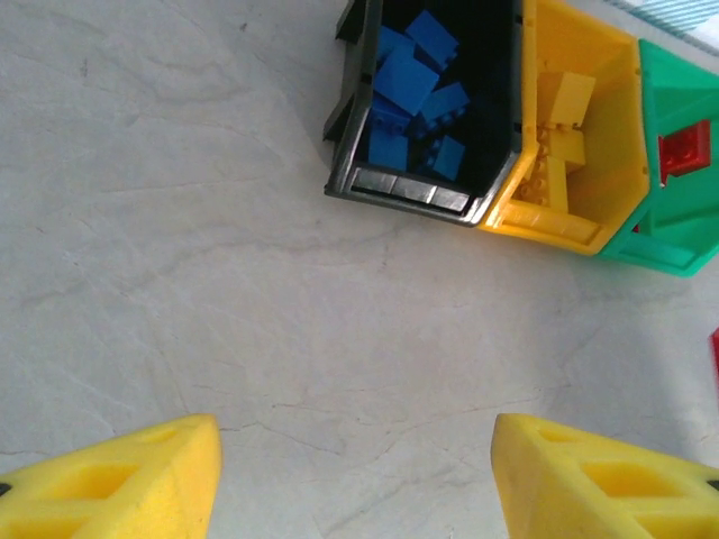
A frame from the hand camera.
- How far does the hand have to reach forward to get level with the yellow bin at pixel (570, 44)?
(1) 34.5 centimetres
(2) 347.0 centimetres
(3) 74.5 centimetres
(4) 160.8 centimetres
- 1
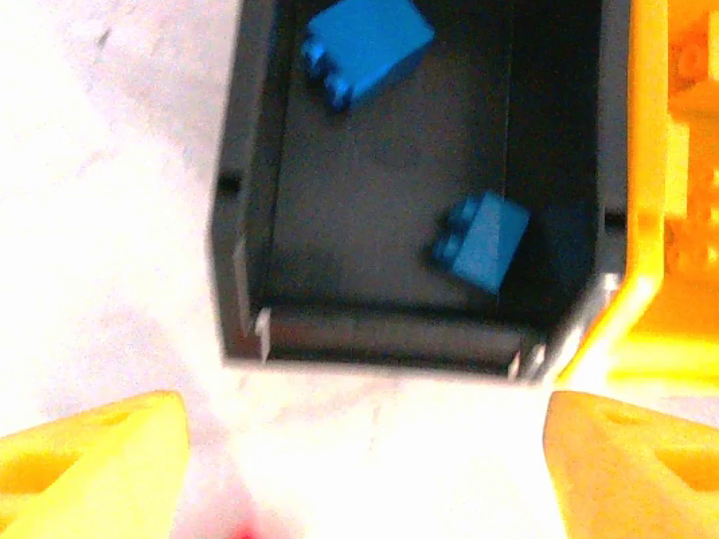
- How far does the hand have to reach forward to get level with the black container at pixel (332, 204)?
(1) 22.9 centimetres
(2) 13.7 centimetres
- 2
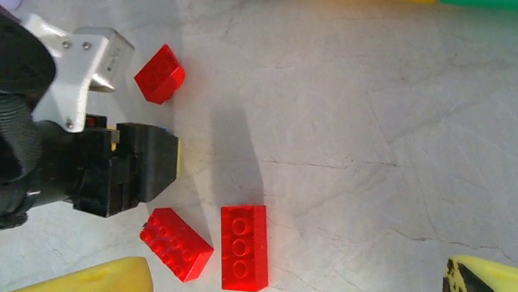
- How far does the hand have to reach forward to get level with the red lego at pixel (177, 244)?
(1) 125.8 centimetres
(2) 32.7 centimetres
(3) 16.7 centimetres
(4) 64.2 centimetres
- 3
